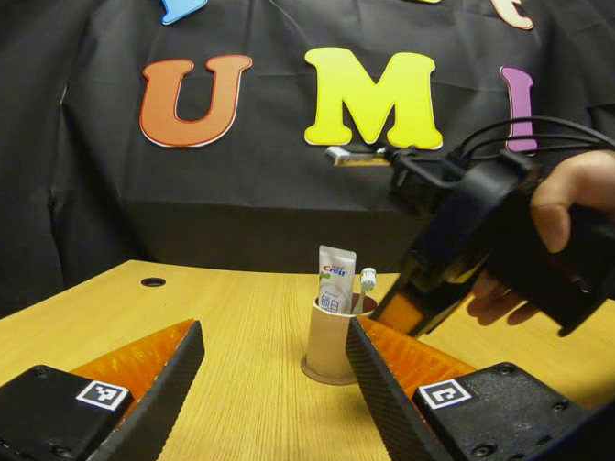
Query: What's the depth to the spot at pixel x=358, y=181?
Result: Approximately 650 millimeters.
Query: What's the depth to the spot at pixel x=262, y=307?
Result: Approximately 475 millimeters.
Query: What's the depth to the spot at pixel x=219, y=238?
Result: Approximately 648 millimeters.
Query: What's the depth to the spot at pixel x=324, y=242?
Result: Approximately 666 millimeters.
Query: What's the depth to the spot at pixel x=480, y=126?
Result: Approximately 634 millimeters.
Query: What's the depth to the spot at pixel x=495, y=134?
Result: Approximately 634 millimeters.
